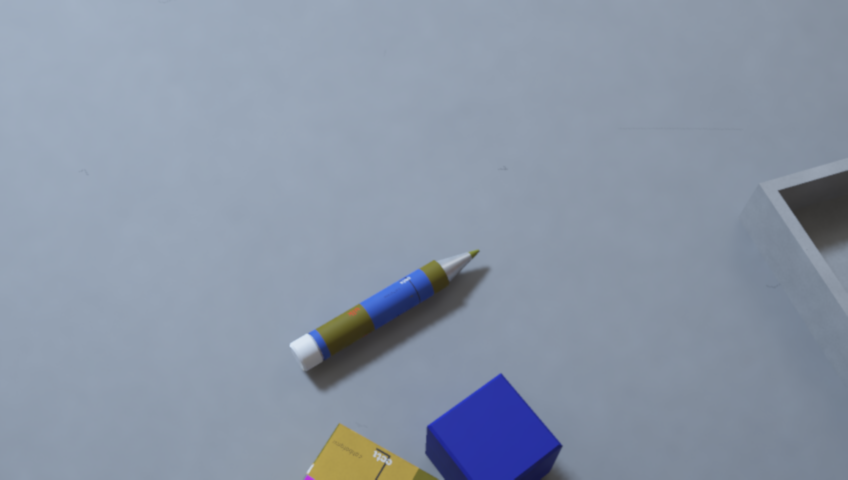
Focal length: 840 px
the cube at x=491, y=437 z distance from camera: 341mm
camera range to the spot at x=410, y=426: 384mm
camera-to-marker at x=377, y=310 distance: 399mm
the spot at x=376, y=461 z-depth: 334mm
